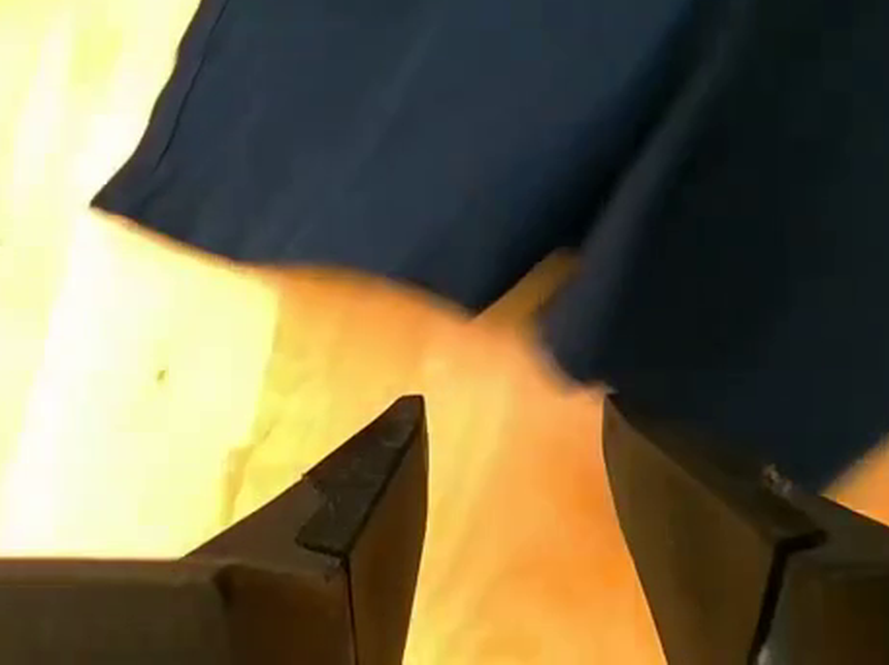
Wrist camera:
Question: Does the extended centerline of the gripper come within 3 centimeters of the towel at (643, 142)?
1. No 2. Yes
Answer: 1

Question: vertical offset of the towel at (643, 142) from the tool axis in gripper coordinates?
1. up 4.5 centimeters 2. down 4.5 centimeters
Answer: 1

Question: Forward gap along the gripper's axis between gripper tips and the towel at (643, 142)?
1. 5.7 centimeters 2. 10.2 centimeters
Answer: 1

